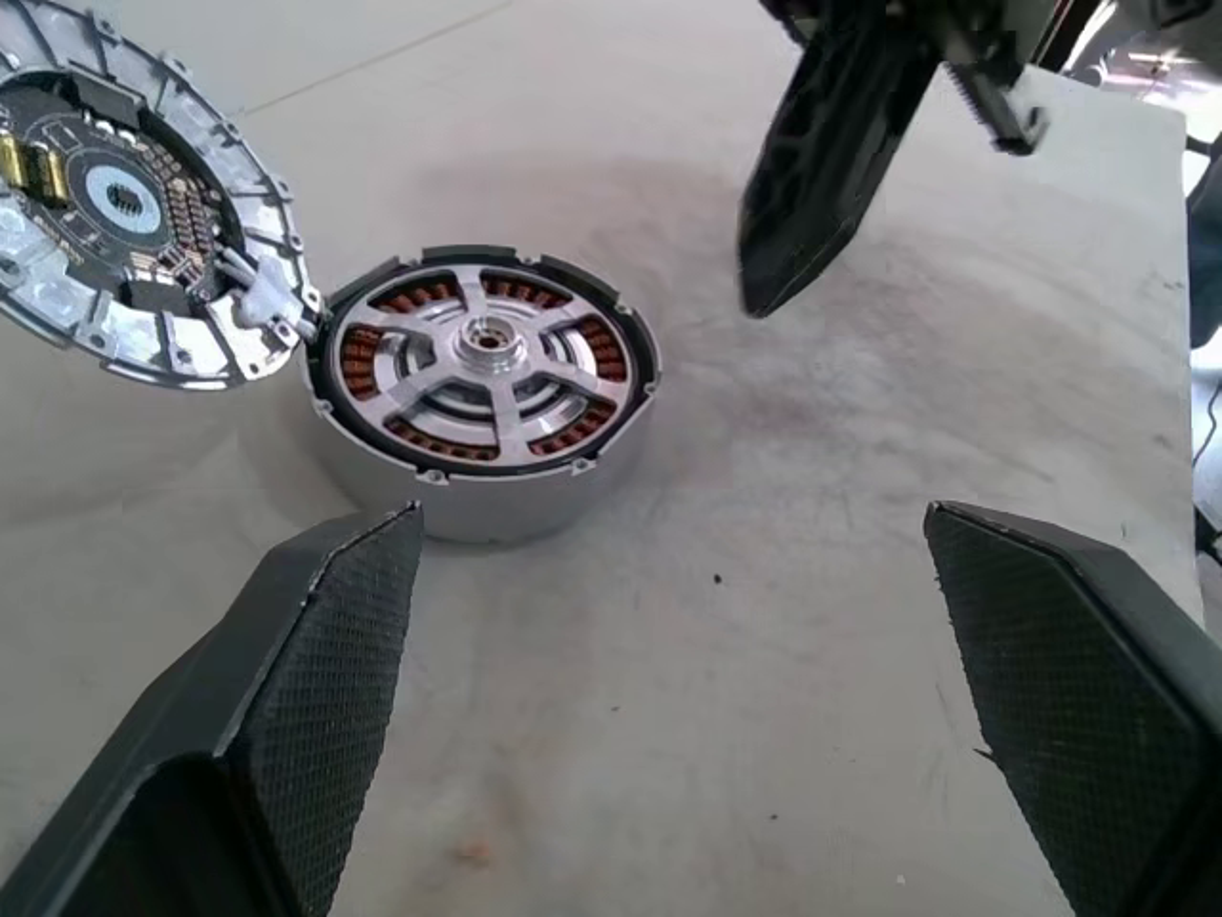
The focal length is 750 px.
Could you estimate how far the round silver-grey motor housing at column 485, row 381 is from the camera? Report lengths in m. ~0.209 meters
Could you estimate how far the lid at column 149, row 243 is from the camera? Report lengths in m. ~0.154 meters
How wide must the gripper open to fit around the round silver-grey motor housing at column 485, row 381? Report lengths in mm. ~92 millimeters
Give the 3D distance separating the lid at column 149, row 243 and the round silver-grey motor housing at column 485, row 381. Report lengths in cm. ~8.6 centimeters
